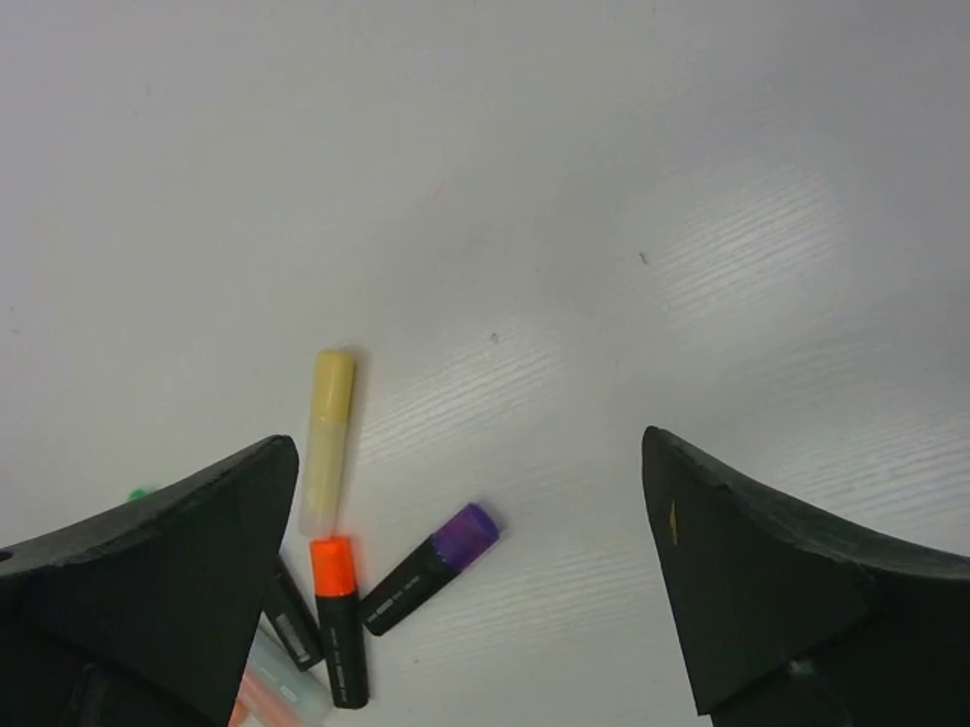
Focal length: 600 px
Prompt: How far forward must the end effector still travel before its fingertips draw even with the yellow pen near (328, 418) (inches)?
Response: 5 inches

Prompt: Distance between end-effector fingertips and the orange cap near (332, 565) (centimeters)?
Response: 25 centimeters

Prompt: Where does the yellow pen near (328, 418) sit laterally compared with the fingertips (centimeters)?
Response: 9 centimeters left

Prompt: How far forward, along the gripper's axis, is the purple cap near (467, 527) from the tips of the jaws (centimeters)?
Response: 6 centimeters

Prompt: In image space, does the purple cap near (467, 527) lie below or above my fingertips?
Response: below

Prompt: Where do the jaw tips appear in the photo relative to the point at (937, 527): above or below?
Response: above

